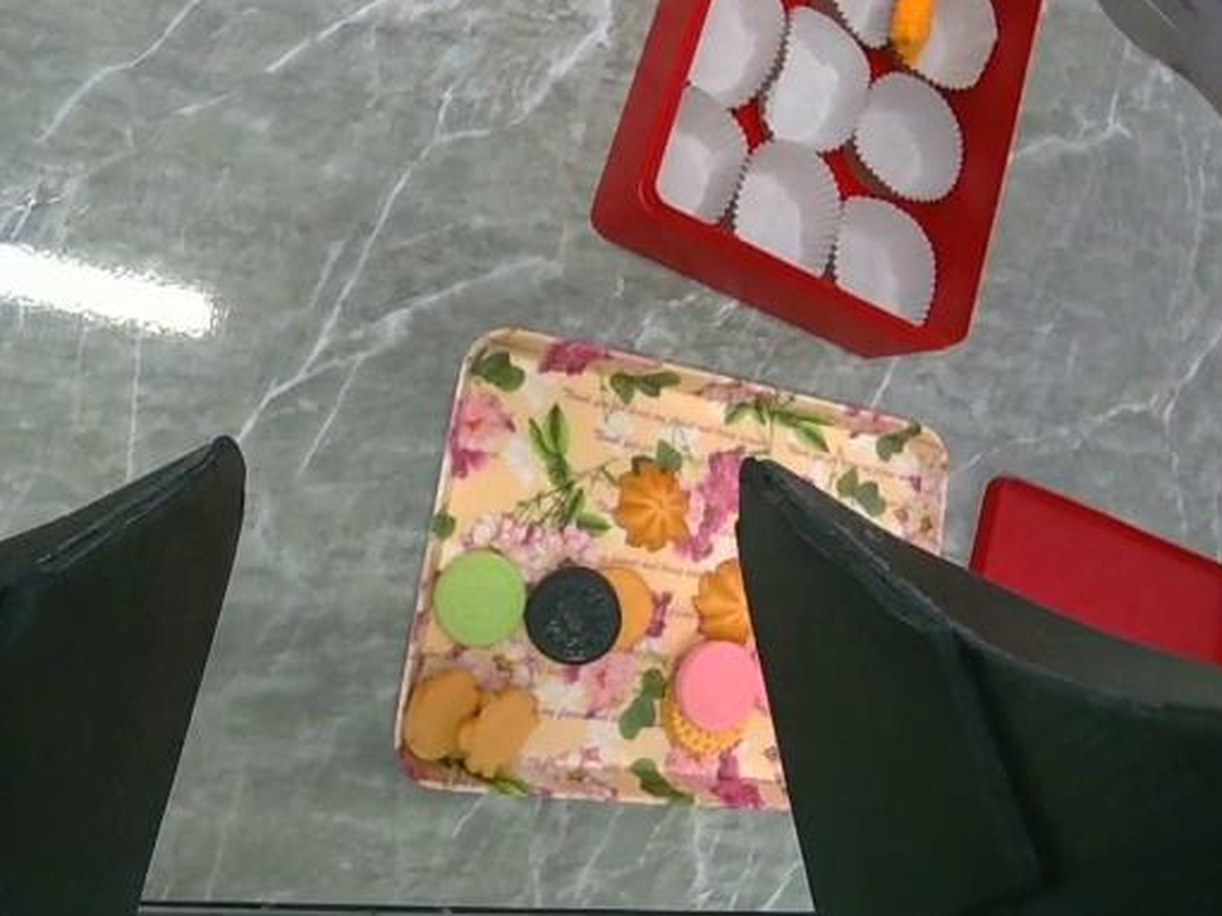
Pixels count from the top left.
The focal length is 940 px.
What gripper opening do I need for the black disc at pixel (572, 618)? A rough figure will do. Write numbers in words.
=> Four centimetres
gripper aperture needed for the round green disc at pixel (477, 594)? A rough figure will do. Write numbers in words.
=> Four centimetres
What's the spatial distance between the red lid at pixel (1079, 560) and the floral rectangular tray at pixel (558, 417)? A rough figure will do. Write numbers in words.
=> Thirty-seven centimetres
